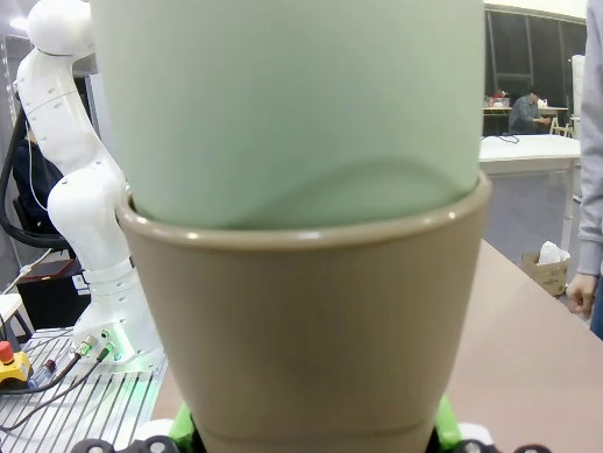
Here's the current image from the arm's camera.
[request] farther from camera: the spot at pixel <72, 212> or the spot at pixel <23, 29>?
[reply] The spot at pixel <23, 29> is further away.
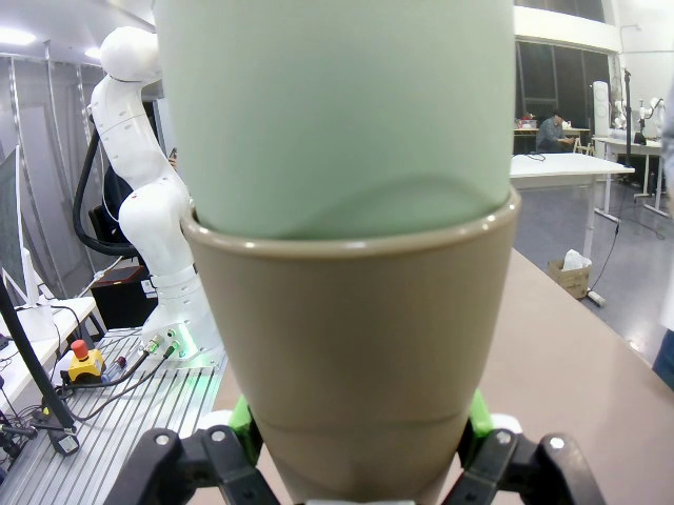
[request] farther from camera: the spot at pixel <273, 430> or the spot at pixel <634, 299>?
[reply] The spot at pixel <634, 299> is further away.
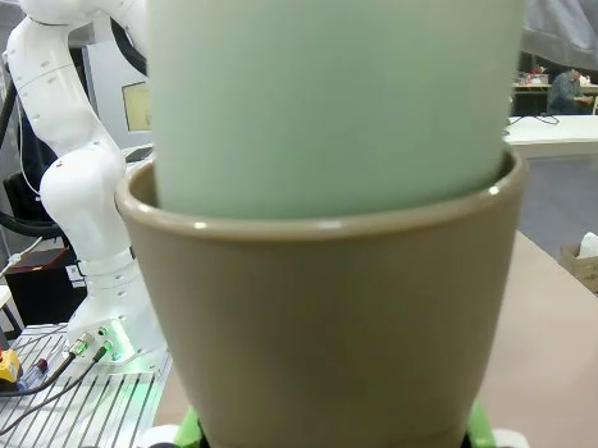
[request] farther from camera: the spot at pixel <570, 296> or the spot at pixel <290, 264>?
[reply] The spot at pixel <570, 296> is further away.
